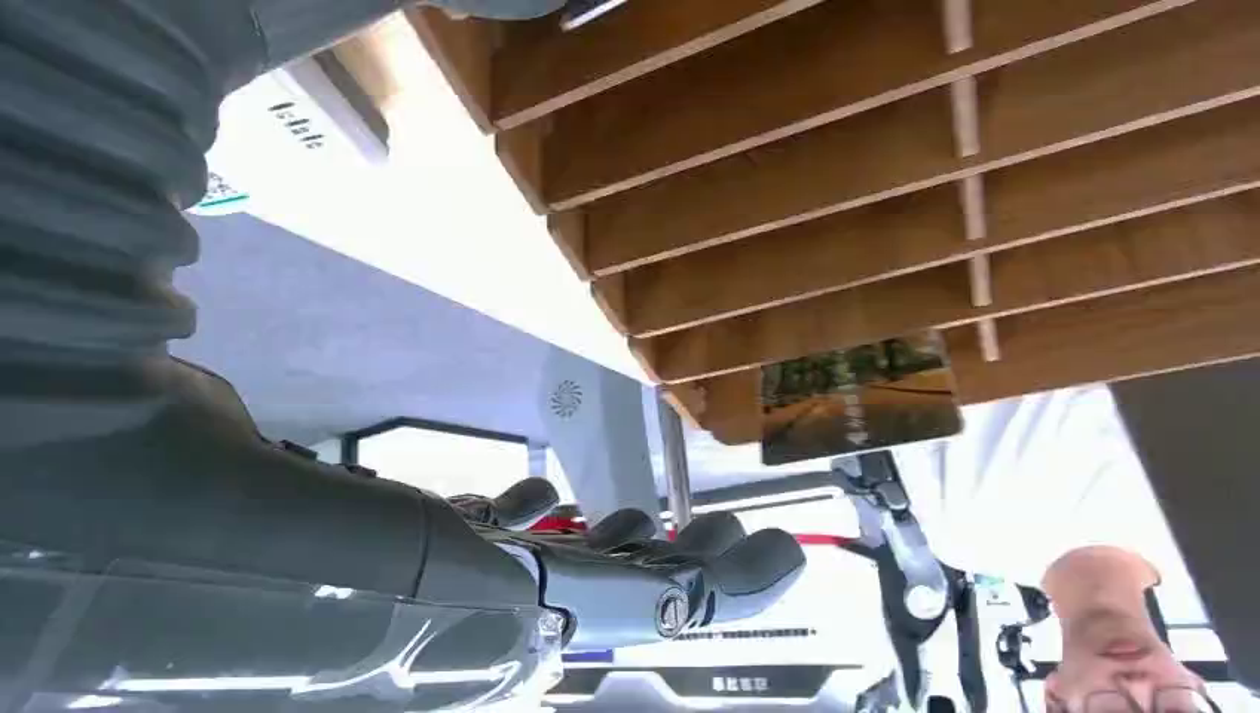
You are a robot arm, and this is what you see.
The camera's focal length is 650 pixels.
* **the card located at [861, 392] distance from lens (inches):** 7
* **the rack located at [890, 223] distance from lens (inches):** 7
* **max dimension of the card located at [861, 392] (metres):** 0.05
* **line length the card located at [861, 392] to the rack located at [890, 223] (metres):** 0.05
